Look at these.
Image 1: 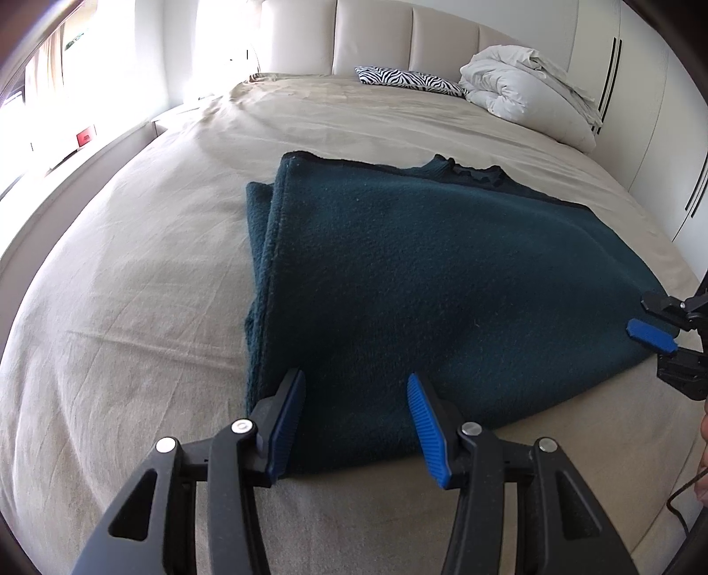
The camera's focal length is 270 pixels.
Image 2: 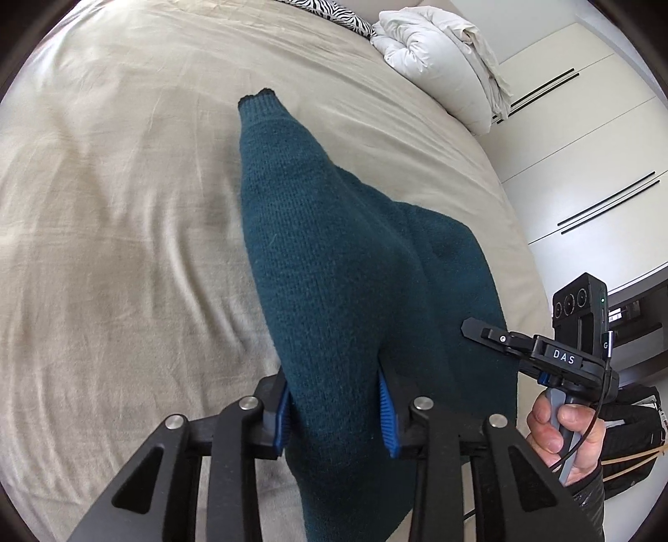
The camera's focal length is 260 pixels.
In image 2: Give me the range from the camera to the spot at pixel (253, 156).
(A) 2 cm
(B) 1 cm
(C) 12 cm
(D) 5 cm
(C)
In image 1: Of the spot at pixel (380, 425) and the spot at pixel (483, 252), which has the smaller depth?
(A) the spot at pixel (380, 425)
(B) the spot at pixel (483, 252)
(A)
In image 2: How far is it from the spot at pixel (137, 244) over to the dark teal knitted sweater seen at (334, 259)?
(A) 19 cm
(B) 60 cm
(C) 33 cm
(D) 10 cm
(D)
